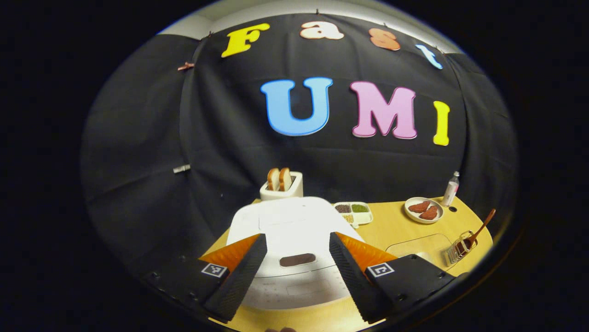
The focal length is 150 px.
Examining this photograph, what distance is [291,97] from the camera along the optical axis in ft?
1.951

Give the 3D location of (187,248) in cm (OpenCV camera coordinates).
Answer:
(-62.5, 51.3, 55.0)

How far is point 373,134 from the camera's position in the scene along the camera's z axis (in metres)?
0.580

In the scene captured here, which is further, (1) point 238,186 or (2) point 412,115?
(1) point 238,186

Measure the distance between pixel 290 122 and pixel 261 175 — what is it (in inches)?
12.63

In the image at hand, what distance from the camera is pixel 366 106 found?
1.794 ft

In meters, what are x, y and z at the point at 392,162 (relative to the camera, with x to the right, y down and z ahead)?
(0.459, -0.040, 0.592)

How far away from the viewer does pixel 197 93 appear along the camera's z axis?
0.567 metres

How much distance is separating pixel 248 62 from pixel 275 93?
279 millimetres

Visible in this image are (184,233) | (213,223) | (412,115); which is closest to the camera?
(412,115)

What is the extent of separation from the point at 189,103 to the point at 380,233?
1.105 metres

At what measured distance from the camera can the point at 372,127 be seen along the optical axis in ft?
1.874

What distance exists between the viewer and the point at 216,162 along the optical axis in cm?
69.3

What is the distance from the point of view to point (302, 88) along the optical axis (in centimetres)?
57.4

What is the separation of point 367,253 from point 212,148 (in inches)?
31.25

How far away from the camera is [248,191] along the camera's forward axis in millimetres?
742

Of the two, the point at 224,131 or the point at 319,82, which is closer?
the point at 319,82

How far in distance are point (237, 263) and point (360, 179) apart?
665 mm

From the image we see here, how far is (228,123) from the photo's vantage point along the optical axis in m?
0.630

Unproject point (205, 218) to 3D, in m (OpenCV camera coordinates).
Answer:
(-0.536, 0.330, 0.715)

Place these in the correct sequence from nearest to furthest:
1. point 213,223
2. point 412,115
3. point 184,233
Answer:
1. point 412,115
2. point 184,233
3. point 213,223

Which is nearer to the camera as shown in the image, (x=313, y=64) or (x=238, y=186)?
(x=313, y=64)

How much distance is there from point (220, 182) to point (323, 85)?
746 millimetres
